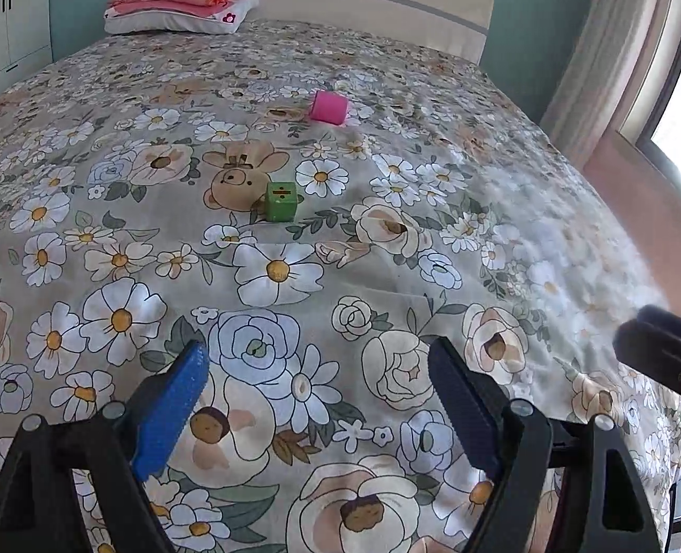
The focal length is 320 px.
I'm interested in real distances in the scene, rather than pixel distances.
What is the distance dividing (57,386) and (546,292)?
0.493 m

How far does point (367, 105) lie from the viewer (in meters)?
0.593

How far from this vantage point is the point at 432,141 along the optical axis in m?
0.538

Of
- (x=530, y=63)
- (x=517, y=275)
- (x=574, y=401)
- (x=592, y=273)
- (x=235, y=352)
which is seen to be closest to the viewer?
(x=235, y=352)

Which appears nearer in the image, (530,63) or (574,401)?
(574,401)

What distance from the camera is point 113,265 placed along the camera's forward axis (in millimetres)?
227

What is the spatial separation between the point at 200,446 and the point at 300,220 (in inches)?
8.91

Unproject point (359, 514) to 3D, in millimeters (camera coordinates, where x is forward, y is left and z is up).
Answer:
(165, -15, -153)

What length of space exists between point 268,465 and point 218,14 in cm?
135.9

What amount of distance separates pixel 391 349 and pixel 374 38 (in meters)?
1.464

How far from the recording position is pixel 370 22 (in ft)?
3.908

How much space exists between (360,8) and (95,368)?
1.680 meters

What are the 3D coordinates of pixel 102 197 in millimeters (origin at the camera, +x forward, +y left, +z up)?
(276, 261, 85)

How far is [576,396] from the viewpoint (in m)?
0.247

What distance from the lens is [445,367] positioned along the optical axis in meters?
0.106

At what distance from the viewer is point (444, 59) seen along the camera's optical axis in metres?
1.185

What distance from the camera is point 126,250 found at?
0.240m

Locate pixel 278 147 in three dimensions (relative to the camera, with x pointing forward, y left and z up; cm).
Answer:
(40.5, 8.2, 17.4)

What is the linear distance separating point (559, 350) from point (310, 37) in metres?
1.314

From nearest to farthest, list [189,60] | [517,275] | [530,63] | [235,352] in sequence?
[235,352]
[517,275]
[189,60]
[530,63]

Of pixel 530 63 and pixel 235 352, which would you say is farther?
pixel 530 63

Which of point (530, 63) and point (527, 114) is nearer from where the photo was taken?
point (530, 63)

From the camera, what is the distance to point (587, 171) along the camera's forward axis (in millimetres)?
1249
